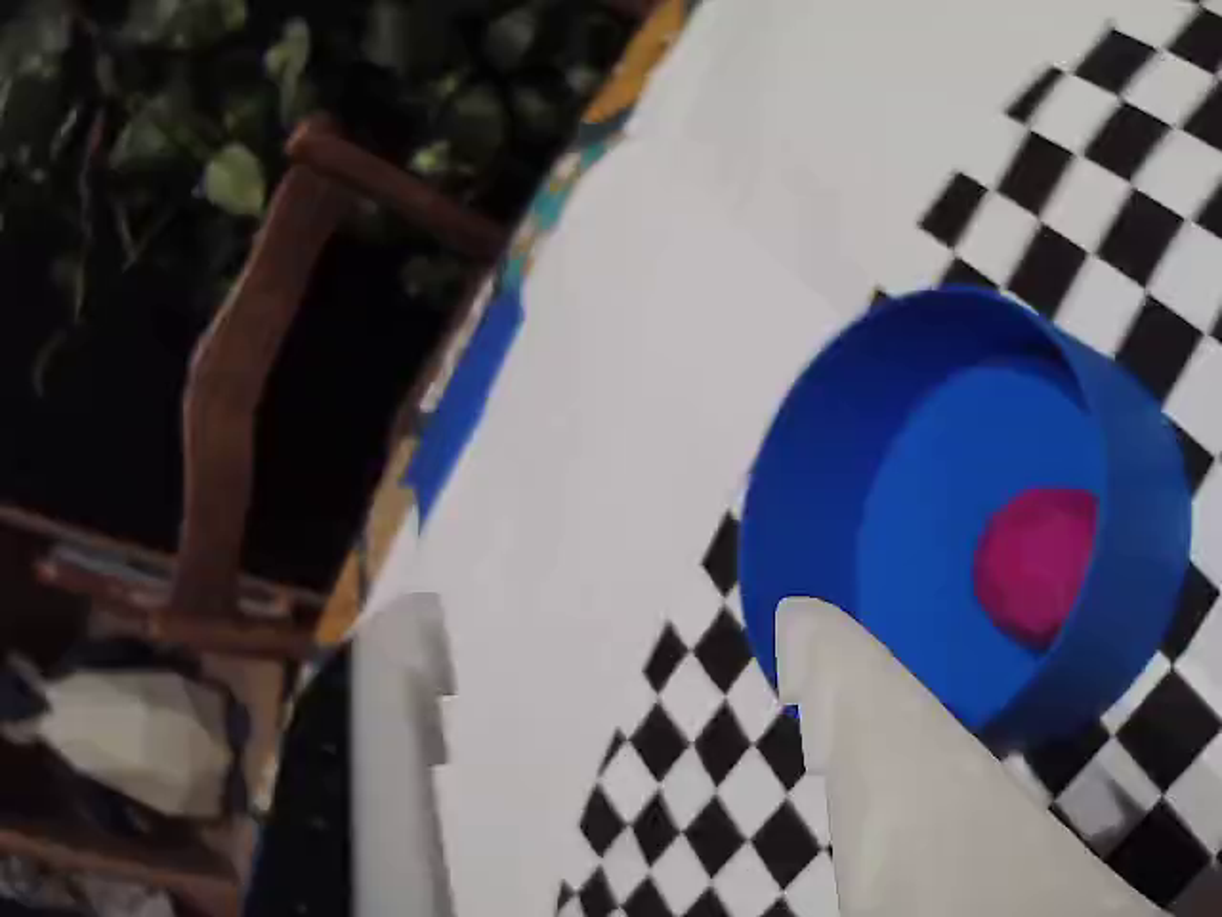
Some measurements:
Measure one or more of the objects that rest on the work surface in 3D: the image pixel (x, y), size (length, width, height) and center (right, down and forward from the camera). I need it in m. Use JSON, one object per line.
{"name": "blue plastic bowl", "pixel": [873, 486], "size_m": [0.101, 0.089, 0.041], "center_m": [0.075, 0.012, 0.216]}

